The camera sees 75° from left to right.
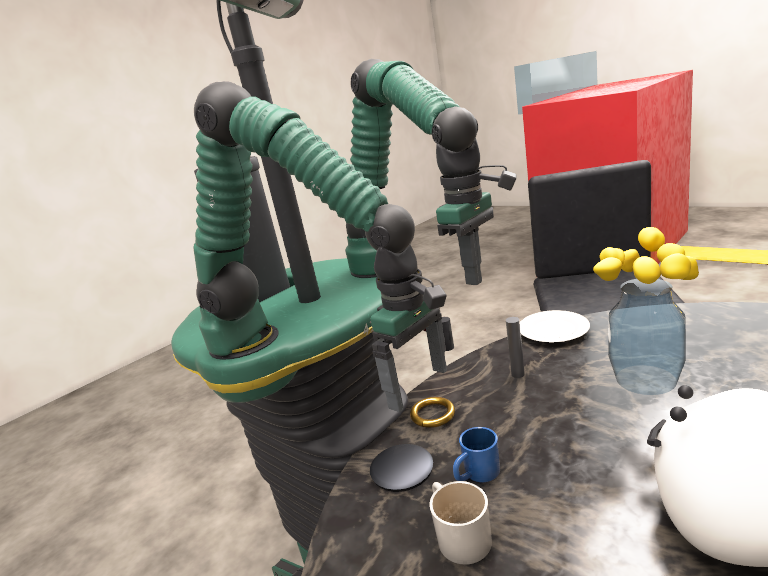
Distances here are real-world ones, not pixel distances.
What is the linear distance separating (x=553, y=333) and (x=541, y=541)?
682 millimetres

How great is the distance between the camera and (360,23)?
477.8 cm

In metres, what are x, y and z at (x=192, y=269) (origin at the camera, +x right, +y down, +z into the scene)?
(-1.472, -0.142, 3.842)

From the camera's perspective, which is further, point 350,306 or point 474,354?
point 474,354

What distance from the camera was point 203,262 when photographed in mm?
844

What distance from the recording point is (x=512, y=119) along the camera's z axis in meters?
5.347

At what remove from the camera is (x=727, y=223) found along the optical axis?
397.3 cm

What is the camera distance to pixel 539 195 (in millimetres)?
2160

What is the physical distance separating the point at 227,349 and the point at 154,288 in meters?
3.093

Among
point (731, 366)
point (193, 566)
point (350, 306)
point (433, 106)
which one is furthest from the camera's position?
point (193, 566)

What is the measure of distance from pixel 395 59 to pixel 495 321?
333.3cm

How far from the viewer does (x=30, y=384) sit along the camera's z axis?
3.154m

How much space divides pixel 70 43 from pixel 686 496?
150.73 inches

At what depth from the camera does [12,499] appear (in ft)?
7.746

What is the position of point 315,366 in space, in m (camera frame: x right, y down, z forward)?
(-0.142, 0.163, 1.040)

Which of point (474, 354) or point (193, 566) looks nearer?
point (474, 354)

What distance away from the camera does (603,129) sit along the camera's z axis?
2.979 metres

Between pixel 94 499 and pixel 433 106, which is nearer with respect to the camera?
pixel 433 106

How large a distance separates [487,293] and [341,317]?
2.713 m

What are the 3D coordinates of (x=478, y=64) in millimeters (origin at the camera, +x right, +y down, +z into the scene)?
(1014, -2399, 5365)

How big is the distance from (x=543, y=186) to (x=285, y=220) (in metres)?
1.462

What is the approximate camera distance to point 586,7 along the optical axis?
447.9 centimetres

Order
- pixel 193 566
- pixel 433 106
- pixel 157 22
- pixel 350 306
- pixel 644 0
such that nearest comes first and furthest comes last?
1. pixel 433 106
2. pixel 350 306
3. pixel 193 566
4. pixel 157 22
5. pixel 644 0
